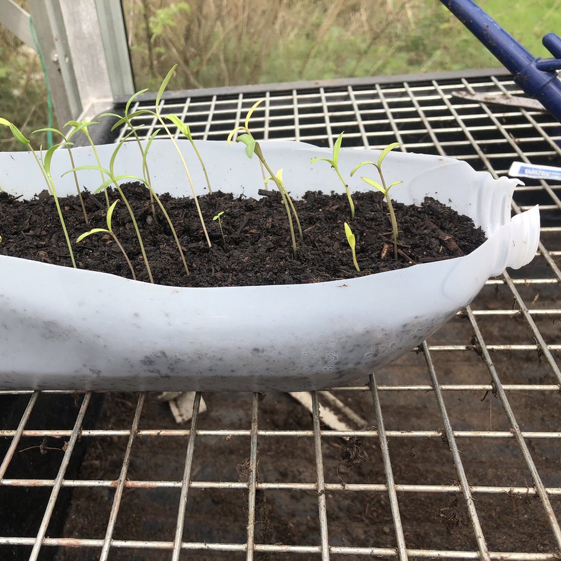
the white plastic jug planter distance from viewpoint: 21.3 cm
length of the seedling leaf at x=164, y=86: 1.8 cm
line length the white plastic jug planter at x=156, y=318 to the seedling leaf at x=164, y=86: 9.1 cm
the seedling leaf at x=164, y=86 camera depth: 24.4 cm
